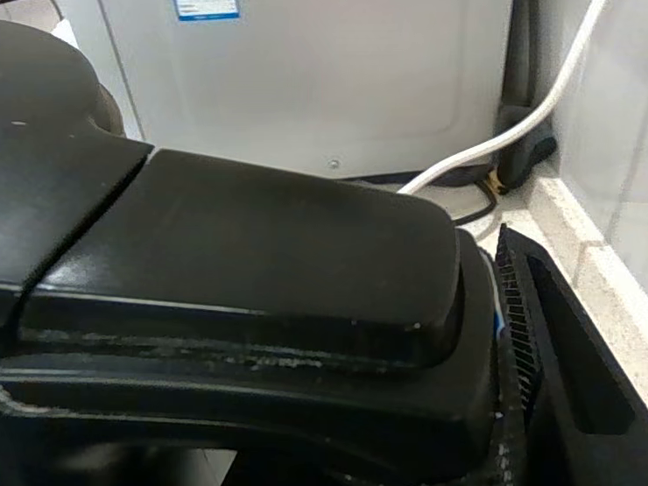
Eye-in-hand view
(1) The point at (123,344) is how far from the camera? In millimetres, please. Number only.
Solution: 64
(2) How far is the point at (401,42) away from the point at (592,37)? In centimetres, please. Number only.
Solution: 15.7
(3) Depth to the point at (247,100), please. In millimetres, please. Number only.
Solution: 498
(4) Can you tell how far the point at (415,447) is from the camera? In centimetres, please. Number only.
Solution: 6.2
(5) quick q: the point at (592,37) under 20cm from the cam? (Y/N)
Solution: N
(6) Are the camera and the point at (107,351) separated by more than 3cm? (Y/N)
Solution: Y
